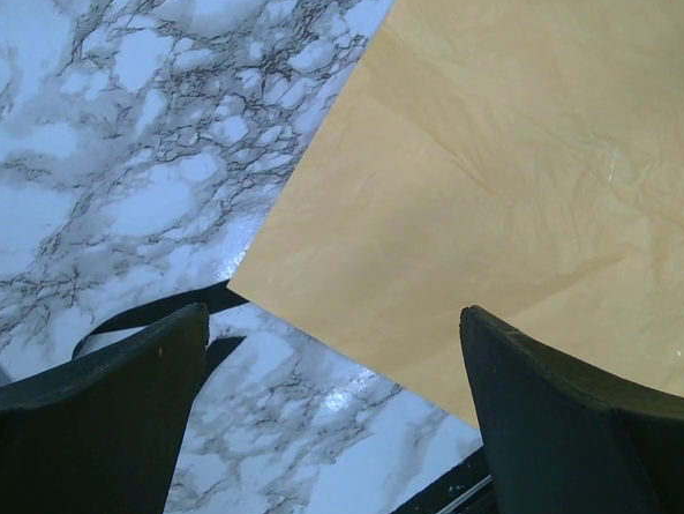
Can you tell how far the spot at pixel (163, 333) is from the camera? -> ~11.7 cm
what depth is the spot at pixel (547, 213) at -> ~39.0 cm
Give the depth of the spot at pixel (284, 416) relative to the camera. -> ~40.7 cm
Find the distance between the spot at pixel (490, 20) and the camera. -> ~38.0 cm
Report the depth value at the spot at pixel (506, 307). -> ~39.5 cm
